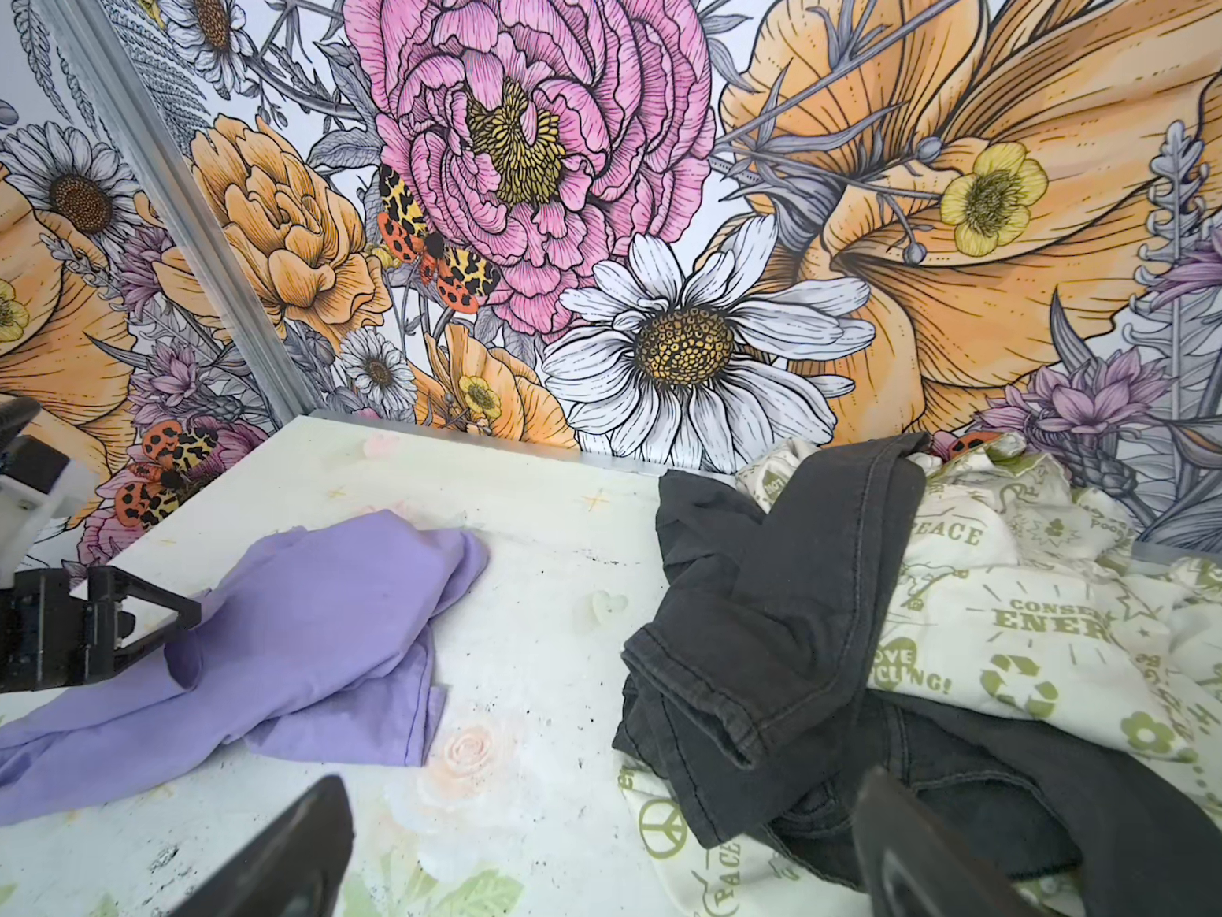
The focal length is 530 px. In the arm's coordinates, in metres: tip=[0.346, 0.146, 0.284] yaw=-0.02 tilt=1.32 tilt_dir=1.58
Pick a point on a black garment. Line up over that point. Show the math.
Black garment: pixel (755, 717)
Where the gripper would land: below the picture
Offset right in the picture ~ 0.054 m
Offset up in the picture ~ 0.083 m
Picture right, in the arm's axes = (cos(yaw), sin(yaw)) = (cos(-0.02), sin(-0.02)) = (1.000, -0.020)
Picture up, in the arm's axes = (-sin(yaw), cos(yaw)) = (0.020, 1.000)
Move = offset right * picture right + offset up * picture up = 0.054 * (1.000, -0.020) + 0.083 * (0.020, 1.000) = (0.056, 0.082) m
Goal = tip + move = (0.346, 0.146) + (0.056, 0.082) = (0.402, 0.228) m
Distance to move = sqrt(0.056**2 + 0.082**2) = 0.099 m
Lined up before the move (within 0.02 m)? 0.099 >= 0.02, so no
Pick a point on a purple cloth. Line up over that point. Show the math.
Purple cloth: pixel (298, 671)
Where the gripper would land: below the picture
Offset right in the picture ~ -0.263 m
Offset up in the picture ~ 0.193 m
Picture right, in the arm's axes = (cos(yaw), sin(yaw)) = (cos(-0.02), sin(-0.02)) = (1.000, -0.020)
Picture up, in the arm's axes = (-sin(yaw), cos(yaw)) = (0.020, 1.000)
Move = offset right * picture right + offset up * picture up = -0.263 * (1.000, -0.020) + 0.193 * (0.020, 1.000) = (-0.259, 0.198) m
Goal = tip + move = (0.346, 0.146) + (-0.259, 0.198) = (0.087, 0.344) m
Distance to move = sqrt((-0.259)**2 + 0.198**2) = 0.326 m
Lined up before the move (within 0.02 m)? 0.326 >= 0.02, so no
